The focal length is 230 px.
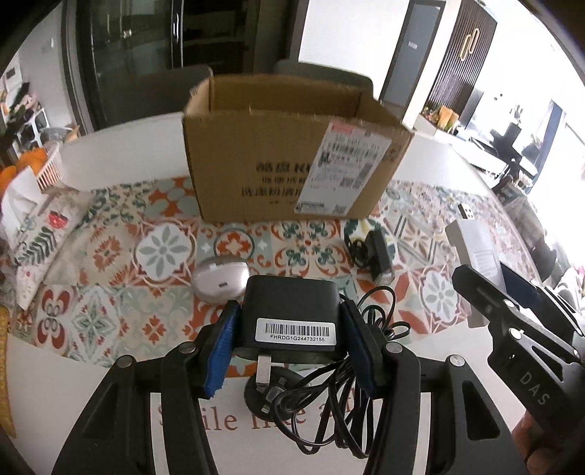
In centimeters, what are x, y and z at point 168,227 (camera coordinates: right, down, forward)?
(-16.1, -2.8, 26.7)

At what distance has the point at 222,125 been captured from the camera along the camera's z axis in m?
0.165

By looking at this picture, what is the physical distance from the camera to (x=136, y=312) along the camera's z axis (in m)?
0.201

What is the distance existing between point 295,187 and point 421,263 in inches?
8.37

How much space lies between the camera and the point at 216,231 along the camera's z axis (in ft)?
0.899

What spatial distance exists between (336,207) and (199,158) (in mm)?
176

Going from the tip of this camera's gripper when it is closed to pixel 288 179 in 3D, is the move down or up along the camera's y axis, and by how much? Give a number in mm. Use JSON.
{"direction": "up", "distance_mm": 108}

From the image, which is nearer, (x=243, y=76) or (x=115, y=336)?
(x=115, y=336)

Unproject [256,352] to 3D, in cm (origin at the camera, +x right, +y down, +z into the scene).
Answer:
(-1.5, 4.7, 9.3)

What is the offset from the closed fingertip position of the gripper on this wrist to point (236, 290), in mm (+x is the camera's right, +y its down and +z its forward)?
(-52, 6, 82)

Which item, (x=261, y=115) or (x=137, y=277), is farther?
(x=137, y=277)

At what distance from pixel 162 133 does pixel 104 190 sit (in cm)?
19.6

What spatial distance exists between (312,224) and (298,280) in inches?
7.63

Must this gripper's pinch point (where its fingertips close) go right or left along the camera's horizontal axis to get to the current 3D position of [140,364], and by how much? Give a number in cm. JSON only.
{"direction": "left", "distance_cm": 5.7}

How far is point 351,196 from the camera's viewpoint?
0.873 ft

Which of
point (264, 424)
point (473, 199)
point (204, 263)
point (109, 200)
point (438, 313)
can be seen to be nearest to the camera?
point (264, 424)

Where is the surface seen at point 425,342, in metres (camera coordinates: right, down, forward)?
(0.168, 0.116, 0.226)

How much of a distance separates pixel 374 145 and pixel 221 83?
8.66 inches

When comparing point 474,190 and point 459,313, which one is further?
point 474,190

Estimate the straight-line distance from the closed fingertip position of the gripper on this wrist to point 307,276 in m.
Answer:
0.128

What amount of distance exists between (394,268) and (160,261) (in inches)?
11.82

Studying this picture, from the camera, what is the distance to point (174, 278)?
231 millimetres

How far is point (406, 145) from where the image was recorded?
0.203m

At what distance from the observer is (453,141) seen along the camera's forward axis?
6.182 feet

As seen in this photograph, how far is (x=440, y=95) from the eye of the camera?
174.6 centimetres

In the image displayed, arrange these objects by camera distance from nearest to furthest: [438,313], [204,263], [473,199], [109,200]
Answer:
[204,263] → [438,313] → [109,200] → [473,199]

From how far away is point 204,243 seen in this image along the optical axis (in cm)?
26.2
